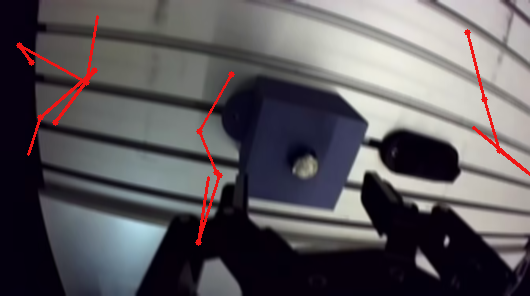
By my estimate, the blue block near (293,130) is 195 millimeters from the camera.
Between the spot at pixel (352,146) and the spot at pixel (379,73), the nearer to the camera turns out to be the spot at pixel (352,146).
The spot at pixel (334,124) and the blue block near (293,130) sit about 28 millimeters from each other.
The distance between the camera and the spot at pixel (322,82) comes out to 252 millimeters.
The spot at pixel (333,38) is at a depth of 236 millimeters.
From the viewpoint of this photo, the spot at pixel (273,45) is 237 millimeters away.
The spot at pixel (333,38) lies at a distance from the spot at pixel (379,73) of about 54 millimeters.
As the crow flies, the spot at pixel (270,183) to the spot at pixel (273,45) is 113 millimeters.
